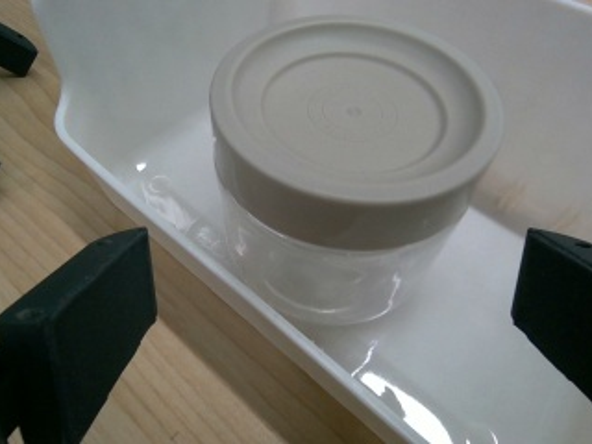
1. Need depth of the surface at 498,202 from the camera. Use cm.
19.4 cm
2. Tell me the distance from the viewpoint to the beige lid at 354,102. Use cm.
11.6 cm
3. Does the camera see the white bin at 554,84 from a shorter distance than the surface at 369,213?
no
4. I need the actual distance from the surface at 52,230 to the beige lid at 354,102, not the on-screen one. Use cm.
15.4 cm
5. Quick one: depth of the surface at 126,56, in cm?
17.5 cm
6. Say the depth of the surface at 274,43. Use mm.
124 mm
